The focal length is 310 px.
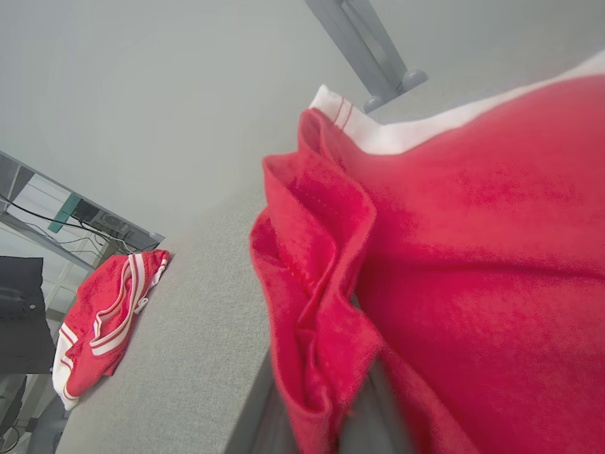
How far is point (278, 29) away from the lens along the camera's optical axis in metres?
0.497

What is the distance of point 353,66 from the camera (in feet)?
1.709

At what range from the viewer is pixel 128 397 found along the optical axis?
288 mm

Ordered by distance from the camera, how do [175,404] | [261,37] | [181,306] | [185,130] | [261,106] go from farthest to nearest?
[185,130] > [261,106] > [261,37] > [181,306] > [175,404]

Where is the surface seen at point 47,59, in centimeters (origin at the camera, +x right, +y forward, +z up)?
(-48.8, 62.6, 32.0)

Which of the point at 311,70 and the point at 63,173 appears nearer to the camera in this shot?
the point at 311,70

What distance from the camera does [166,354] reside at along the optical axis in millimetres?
276

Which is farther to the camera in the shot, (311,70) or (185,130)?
(185,130)

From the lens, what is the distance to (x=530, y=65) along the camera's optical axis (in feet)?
0.571

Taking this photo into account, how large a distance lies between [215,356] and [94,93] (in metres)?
0.688

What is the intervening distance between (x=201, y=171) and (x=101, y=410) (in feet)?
1.954

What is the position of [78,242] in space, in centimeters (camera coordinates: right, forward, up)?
(-115.1, 163.9, -8.2)

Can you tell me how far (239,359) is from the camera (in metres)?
0.195

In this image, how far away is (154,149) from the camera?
78.1 centimetres

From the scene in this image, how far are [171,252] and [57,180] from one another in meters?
0.785

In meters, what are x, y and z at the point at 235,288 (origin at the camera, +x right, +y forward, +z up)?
(-0.054, 0.250, -0.050)

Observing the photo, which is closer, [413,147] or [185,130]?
[413,147]

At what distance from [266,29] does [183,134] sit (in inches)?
12.55

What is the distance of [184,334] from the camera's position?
0.882 ft

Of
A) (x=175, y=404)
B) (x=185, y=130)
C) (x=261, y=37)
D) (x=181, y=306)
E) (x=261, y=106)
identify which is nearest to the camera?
(x=175, y=404)

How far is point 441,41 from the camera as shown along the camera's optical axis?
464mm

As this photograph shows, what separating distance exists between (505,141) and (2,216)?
1844 millimetres

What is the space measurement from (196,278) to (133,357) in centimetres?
11.3
